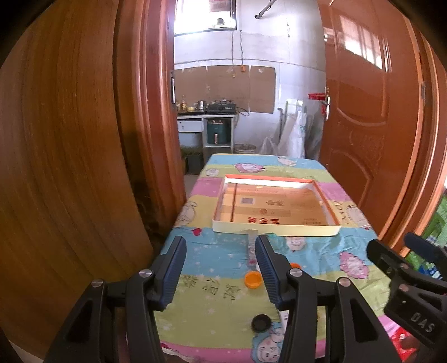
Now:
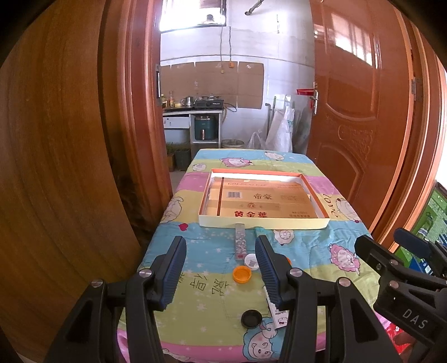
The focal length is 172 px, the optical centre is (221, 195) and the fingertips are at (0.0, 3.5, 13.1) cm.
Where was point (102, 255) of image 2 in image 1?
[115, 258]
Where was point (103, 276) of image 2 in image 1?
[111, 277]
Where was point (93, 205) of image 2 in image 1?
[108, 209]
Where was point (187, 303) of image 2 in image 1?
[197, 307]
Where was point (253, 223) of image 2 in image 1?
[265, 229]
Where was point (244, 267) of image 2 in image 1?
[255, 273]
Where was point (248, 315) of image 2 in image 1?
[257, 319]
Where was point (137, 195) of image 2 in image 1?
[151, 199]
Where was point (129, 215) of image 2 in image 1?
[144, 219]
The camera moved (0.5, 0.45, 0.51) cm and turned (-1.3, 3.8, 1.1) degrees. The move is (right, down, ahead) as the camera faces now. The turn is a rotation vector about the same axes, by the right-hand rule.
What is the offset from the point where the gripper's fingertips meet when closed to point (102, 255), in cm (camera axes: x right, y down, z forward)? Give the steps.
Match in image 1: (115, 258)
Lens distortion: too large to triangulate
Depth by eye ≈ 19.7 cm
Right of the camera ≈ -17.7 cm
Down from the camera ≈ 9.0 cm
Offset = (right, down, depth) - fingertips = (-17.7, 9.0, 19.7) - (0.0, 3.5, 13.1) = (-17.7, 5.5, 6.6) cm
If I closed now, would that point be between the fingertips? no
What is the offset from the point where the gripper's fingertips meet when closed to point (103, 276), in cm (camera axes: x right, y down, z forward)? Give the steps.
Match in image 1: (111, 277)
Lens distortion: too large to triangulate
Depth by eye ≈ 19.2 cm
Right of the camera ≈ -17.9 cm
Down from the camera ≈ 12.2 cm
Offset = (right, down, depth) - fingertips = (-17.9, 12.2, 19.2) - (0.0, 3.5, 13.1) = (-17.9, 8.7, 6.1) cm
If I closed now, would that point be between the fingertips? no
